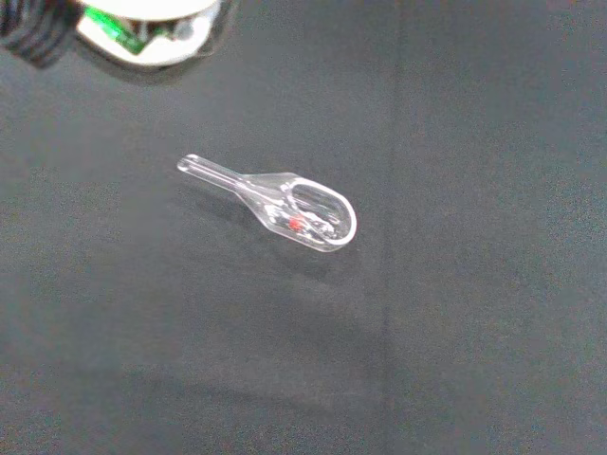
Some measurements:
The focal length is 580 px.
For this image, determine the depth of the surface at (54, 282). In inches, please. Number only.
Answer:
11.6
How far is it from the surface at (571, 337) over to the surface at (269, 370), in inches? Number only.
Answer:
7.6
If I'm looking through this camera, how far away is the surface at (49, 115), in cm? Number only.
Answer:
33.8
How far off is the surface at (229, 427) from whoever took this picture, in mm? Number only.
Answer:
284
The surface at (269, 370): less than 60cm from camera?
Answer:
Yes.
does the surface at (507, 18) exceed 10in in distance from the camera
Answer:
Yes.
